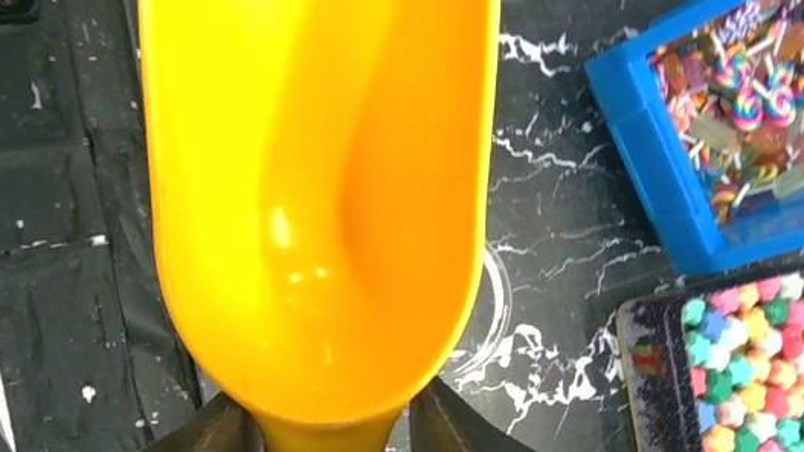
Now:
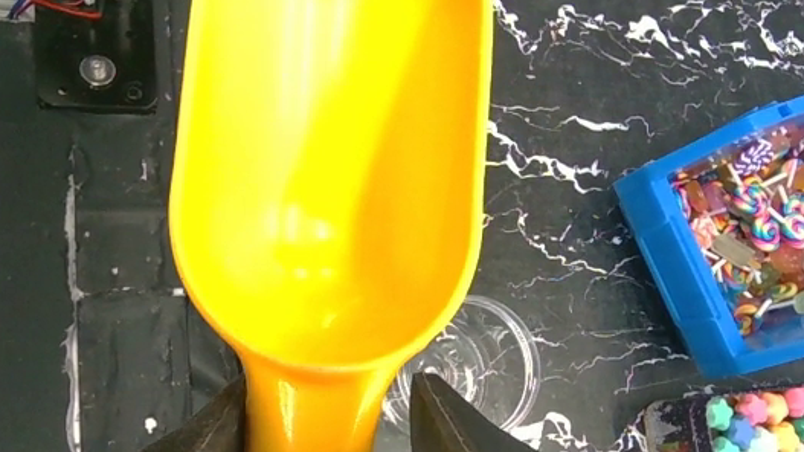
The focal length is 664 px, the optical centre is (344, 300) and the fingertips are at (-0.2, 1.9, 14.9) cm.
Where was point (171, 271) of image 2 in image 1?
[87, 216]
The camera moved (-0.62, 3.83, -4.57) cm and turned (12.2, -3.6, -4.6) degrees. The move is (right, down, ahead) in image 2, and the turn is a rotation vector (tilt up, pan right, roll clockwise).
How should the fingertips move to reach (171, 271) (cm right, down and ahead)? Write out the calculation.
Match in image 1: (87, 216)
Lens distortion: small
With the camera's turn undone = (87, 216) rotated by (-12.2, 3.6, 4.6) degrees = (137, 340)
Parallax in y = 340 − 271 = 69 px
Pixels from centre = 340 − 300 = 40 px
Depth = (focal length × move down − pixels from centre × move ahead) / parallax = (664 × 3.83 − 40 × (-4.57)) / 69 = (2543.12 − (-182.8)) / 69 = 2725.92 / 69 = 39.5 cm
Right of the camera = (x − centre x) × depth / focal length = (171 − 344) × 39.5 / 664 = -10.3 cm
Down from the camera = (y − centre y) × depth / focal length = (271 − 300) × 39.5 / 664 = -1.7 cm
From the fingertips = (right, down, depth) − fingertips = (-10.3, -1.7, 39.5) − (-0.2, 1.9, 14.9) = (-10.1, -3.6, 24.6) cm
Would closing now pinch that exact spot? no
